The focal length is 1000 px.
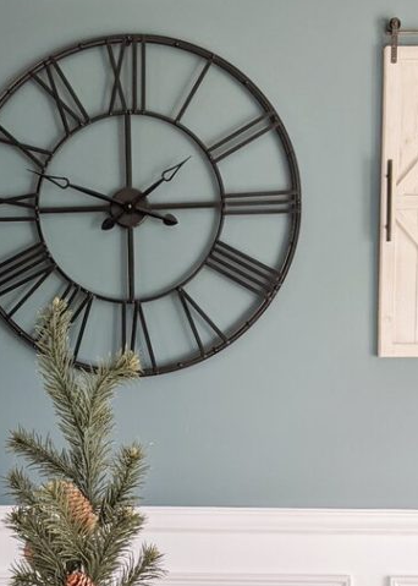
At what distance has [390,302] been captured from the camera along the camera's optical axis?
2.76m

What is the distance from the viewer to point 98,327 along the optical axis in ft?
8.93

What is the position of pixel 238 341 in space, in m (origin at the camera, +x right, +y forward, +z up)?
(0.08, 2.76, -0.13)

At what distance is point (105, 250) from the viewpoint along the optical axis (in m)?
2.74

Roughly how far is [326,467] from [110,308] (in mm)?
735

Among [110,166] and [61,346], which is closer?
[61,346]

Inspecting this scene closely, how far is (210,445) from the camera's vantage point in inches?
108

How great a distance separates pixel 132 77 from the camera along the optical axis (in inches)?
109

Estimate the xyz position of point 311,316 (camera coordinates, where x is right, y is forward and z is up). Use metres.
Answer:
(0.28, 2.78, -0.07)

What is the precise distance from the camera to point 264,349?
2764 millimetres

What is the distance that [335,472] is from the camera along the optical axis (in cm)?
276

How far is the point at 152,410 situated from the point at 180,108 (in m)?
0.82

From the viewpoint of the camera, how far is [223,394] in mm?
2750

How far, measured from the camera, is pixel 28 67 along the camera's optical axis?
276 centimetres

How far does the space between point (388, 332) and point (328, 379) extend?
0.67 ft

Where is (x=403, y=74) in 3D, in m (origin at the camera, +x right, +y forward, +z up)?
(0.51, 2.80, 0.58)

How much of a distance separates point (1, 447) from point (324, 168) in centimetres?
116

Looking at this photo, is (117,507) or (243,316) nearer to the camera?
(117,507)

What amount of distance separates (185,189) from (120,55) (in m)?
0.40

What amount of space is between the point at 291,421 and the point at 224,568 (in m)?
0.44
